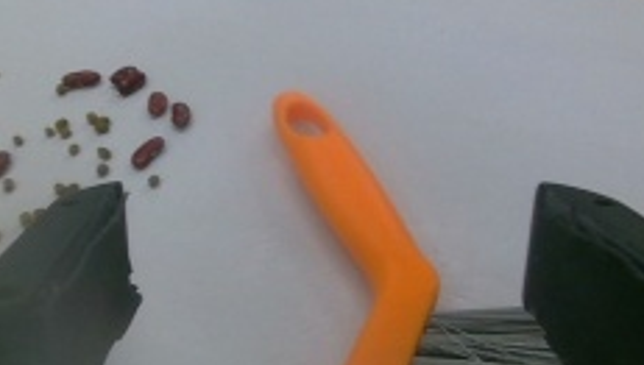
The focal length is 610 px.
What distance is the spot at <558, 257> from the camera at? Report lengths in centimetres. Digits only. 8.8
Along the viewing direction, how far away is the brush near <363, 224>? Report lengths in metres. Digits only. 0.206
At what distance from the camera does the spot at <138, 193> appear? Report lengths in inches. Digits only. 8.9
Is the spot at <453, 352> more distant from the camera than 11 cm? Yep
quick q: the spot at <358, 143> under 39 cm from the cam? Yep
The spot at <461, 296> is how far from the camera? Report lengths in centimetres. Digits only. 19.8
